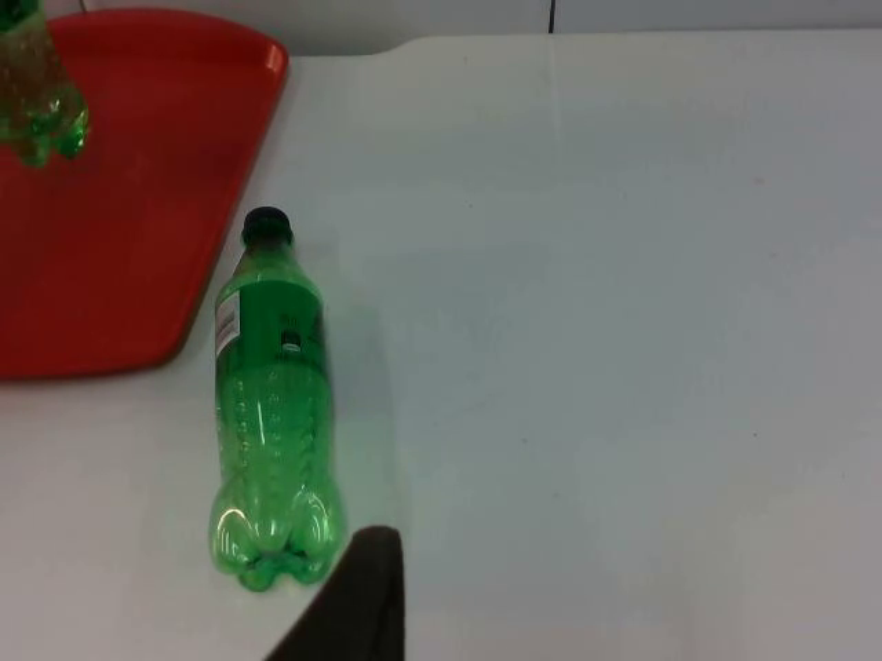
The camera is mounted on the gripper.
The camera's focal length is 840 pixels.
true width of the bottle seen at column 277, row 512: 0.057m.
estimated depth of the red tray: 0.565m.
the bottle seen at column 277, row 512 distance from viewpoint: 0.382m.
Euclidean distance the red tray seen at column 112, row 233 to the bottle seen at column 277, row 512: 0.280m.
